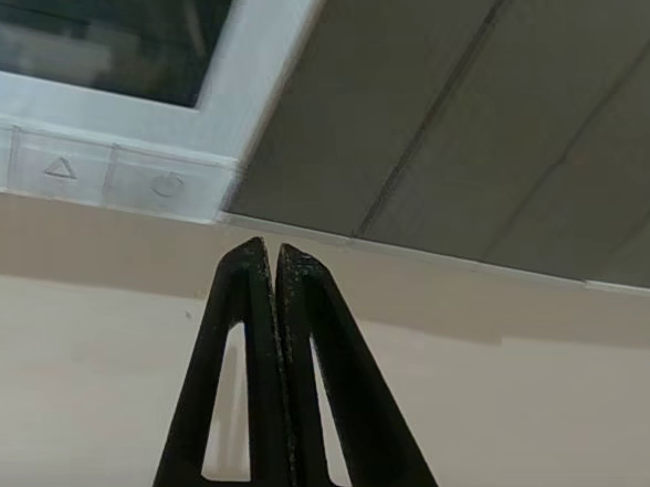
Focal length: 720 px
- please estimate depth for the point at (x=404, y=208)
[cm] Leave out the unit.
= 14.6
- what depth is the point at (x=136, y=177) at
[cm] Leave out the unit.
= 12.4
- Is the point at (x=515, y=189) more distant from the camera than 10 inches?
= no
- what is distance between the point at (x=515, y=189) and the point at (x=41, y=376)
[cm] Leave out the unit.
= 13.4
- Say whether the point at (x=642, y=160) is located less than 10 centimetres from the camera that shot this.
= no
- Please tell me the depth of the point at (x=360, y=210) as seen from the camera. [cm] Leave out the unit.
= 14.4
